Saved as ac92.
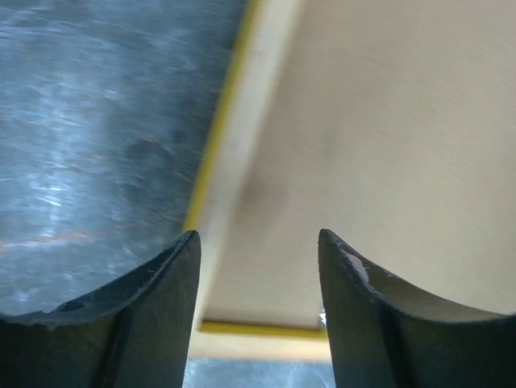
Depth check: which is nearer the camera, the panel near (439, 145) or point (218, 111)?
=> point (218, 111)
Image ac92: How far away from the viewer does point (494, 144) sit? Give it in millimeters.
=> 212 millimeters
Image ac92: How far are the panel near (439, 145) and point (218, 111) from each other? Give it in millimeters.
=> 128 millimeters
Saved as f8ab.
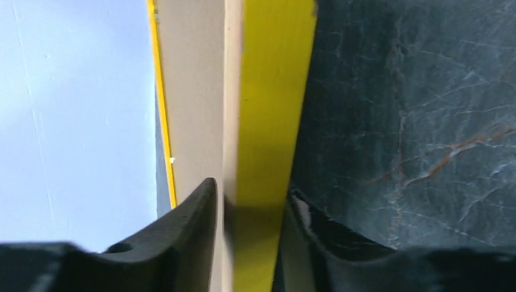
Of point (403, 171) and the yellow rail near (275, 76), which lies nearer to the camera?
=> the yellow rail near (275, 76)
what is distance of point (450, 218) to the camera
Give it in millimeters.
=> 140 millimeters
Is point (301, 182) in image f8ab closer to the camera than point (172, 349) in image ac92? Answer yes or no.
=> no
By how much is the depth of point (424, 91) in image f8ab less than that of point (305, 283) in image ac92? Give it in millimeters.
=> 57 millimeters
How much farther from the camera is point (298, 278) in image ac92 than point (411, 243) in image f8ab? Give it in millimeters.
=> 40 millimeters
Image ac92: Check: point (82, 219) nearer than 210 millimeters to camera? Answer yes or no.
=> yes
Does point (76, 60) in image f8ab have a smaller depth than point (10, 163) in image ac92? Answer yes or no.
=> no
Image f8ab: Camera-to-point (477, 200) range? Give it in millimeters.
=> 130 millimeters
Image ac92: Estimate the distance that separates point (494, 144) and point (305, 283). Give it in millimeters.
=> 145 millimeters
